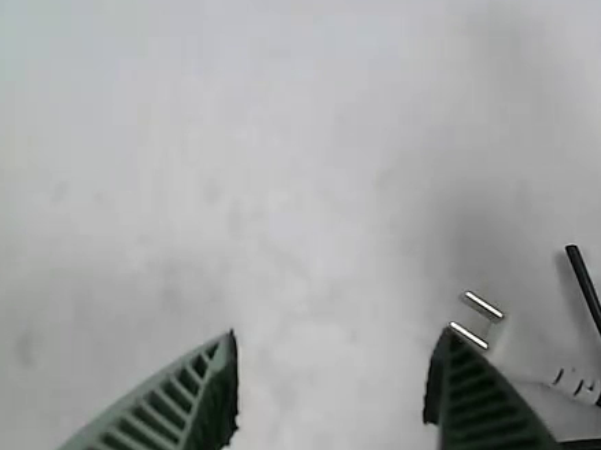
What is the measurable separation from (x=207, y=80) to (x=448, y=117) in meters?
0.101

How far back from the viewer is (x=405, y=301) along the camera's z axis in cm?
22.4

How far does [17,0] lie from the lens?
0.268m

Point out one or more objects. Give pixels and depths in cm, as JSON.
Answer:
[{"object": "loose plug", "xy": [480, 317], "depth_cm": 22.3}]

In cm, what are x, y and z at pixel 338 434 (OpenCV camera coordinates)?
(1.2, 6.8, 20.2)

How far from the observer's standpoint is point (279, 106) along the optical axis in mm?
255

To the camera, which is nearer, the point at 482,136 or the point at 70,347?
the point at 70,347

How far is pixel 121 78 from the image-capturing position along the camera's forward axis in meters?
0.255

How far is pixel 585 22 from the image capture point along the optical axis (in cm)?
28.8

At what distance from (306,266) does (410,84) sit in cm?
9.5

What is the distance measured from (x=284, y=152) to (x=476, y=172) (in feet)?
0.250

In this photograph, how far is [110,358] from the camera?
20.6 cm

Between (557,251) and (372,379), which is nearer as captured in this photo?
(372,379)

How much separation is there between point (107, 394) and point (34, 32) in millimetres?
159

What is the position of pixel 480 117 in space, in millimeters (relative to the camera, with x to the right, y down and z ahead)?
(74, -44, 261)

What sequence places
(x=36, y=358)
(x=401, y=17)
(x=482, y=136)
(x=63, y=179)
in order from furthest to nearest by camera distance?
(x=401, y=17)
(x=482, y=136)
(x=63, y=179)
(x=36, y=358)

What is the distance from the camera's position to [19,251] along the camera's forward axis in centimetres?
21.9

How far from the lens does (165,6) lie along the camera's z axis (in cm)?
27.3
